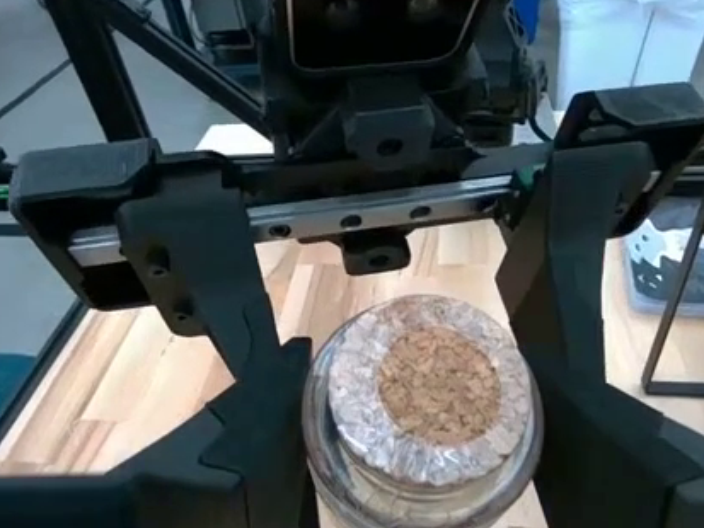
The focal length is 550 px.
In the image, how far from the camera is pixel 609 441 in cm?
6.9

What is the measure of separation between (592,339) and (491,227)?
0.41 meters

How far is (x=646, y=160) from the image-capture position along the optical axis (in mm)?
137

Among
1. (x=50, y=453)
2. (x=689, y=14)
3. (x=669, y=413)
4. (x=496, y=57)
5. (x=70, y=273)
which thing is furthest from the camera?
(x=689, y=14)

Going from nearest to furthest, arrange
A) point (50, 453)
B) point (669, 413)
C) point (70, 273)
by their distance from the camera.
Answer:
point (70, 273) → point (669, 413) → point (50, 453)

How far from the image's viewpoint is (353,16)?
129 mm

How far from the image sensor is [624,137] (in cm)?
14.2

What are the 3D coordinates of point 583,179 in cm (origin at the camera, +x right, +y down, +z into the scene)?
(5.6, -2.1, 13.3)

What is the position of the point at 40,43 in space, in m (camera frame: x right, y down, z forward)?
(-2.015, -1.427, 3.618)

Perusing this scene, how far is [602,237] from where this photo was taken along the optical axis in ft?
0.45

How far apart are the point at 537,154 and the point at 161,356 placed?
1.243 ft

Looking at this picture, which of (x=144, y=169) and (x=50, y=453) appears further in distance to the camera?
(x=50, y=453)

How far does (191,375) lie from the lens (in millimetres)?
438

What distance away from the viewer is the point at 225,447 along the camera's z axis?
0.211 feet

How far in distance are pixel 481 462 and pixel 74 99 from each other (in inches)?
129.00

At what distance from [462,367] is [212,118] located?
2.54 m

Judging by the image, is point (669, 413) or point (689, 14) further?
point (689, 14)

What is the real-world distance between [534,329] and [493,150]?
2.17 inches

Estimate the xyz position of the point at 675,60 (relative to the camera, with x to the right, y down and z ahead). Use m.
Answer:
(0.950, -0.597, 1.595)

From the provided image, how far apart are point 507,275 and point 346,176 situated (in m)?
0.06

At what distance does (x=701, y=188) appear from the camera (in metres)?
0.52

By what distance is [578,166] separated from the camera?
13.3 centimetres
